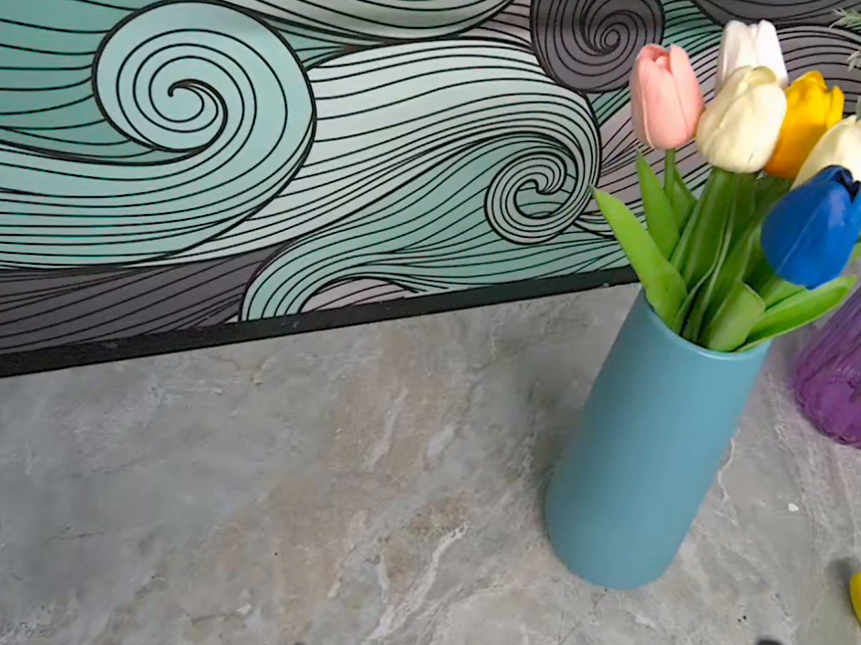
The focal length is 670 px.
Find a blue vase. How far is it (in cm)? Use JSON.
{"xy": [668, 399], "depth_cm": 34.3}
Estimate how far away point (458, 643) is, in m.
0.43
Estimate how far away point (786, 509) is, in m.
0.54
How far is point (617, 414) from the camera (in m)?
0.38
